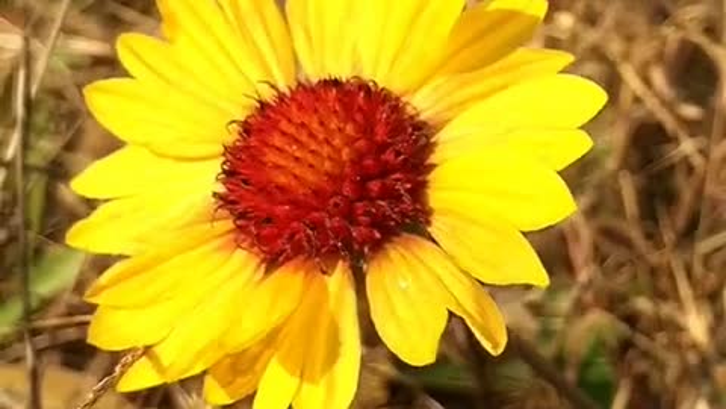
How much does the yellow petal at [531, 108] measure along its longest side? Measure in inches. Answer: 0.8 inches
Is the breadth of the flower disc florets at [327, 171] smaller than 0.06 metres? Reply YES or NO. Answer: YES
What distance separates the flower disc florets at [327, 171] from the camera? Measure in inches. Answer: 10.2 inches
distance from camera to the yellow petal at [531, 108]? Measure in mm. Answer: 254 millimetres
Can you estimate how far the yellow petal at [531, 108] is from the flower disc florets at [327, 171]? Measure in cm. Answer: 2.5 centimetres
